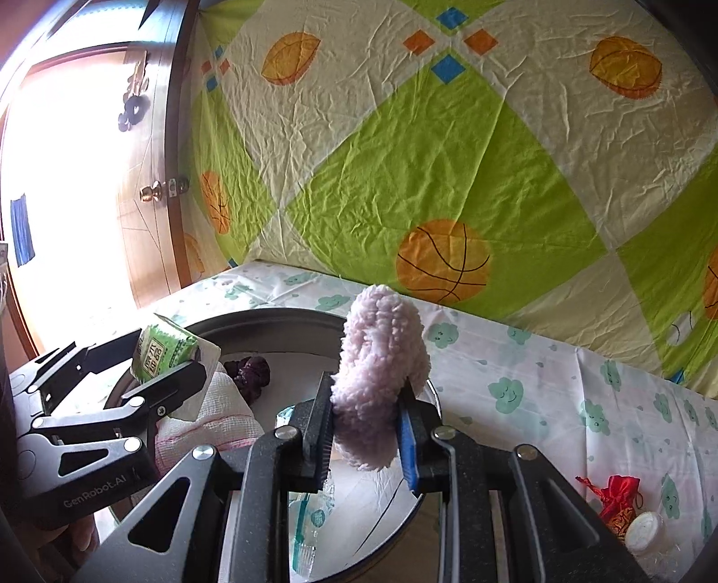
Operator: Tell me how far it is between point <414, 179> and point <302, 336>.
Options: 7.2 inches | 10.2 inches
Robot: 10.2 inches
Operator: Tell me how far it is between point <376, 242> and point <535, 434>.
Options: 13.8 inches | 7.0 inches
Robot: 13.8 inches
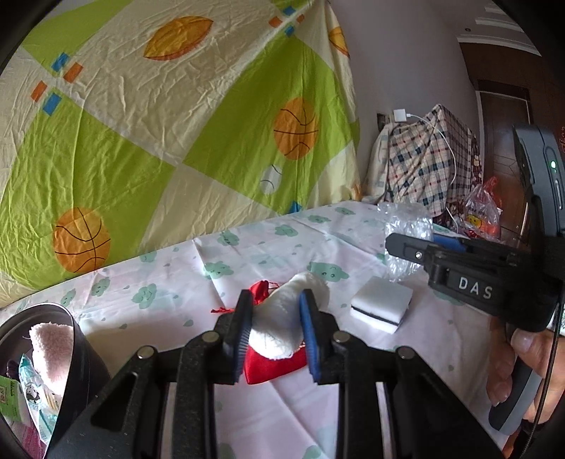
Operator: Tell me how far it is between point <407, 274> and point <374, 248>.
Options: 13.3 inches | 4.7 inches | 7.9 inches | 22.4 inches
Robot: 7.9 inches
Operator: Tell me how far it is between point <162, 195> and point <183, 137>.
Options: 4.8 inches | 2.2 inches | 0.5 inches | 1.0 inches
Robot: 4.8 inches
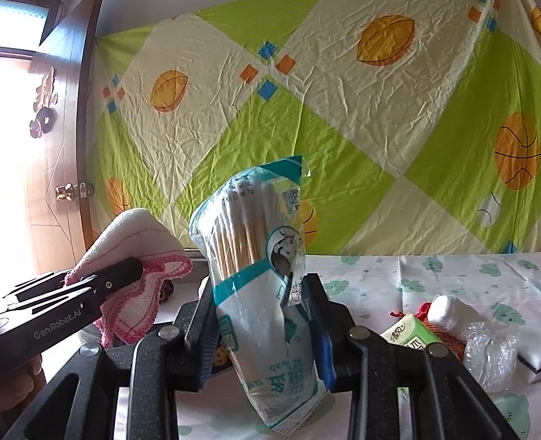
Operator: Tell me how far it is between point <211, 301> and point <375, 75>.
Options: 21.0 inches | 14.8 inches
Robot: 21.0 inches
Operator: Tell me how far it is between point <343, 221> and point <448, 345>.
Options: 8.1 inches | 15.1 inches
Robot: 15.1 inches
